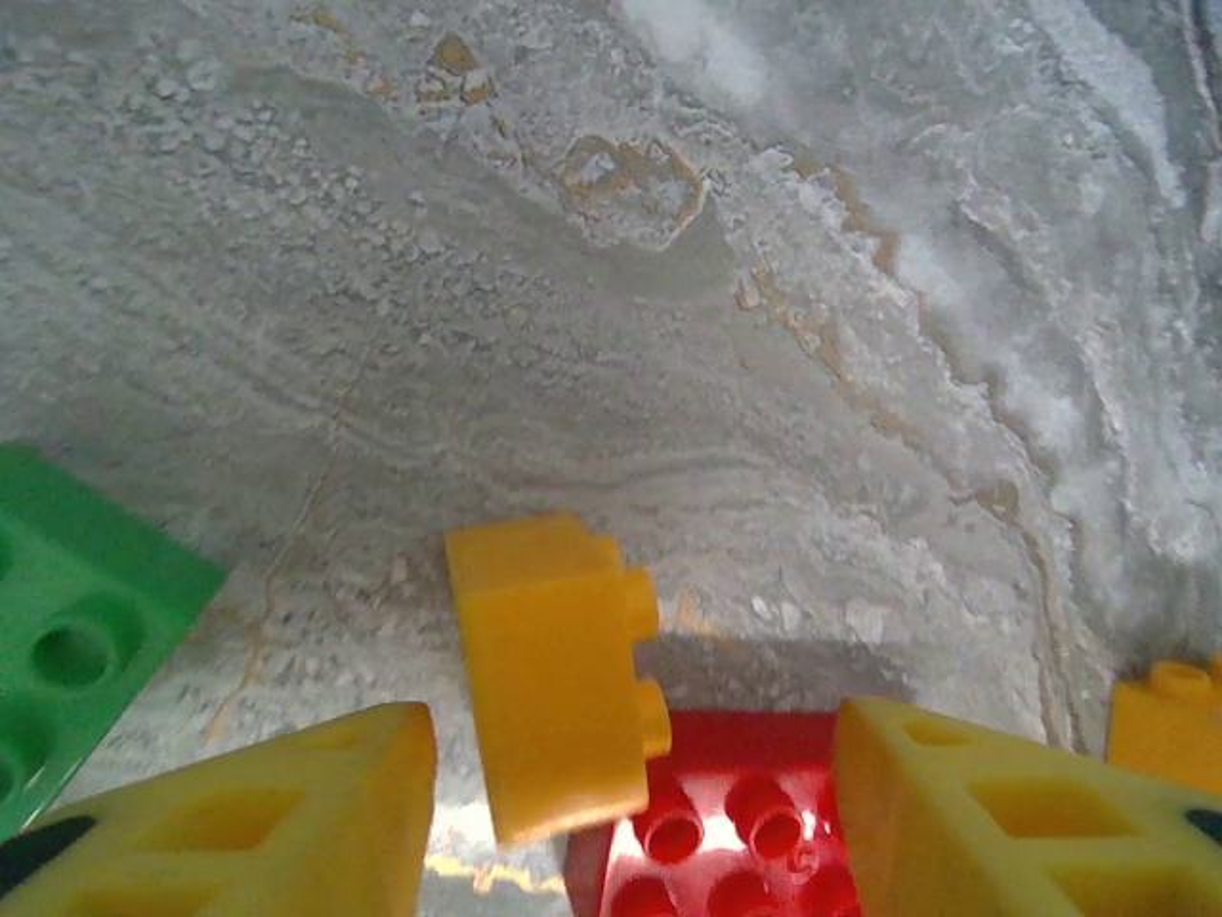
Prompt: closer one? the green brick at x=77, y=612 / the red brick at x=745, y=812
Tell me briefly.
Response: The green brick, by the look of it.

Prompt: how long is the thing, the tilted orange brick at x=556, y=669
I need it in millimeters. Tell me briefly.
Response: Roughly 42 millimeters.

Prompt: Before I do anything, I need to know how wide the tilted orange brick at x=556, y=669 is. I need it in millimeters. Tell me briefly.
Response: Looks like 19 millimeters.

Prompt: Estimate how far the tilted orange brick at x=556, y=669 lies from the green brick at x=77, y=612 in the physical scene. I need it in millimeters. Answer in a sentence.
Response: They're about 54 millimeters apart.

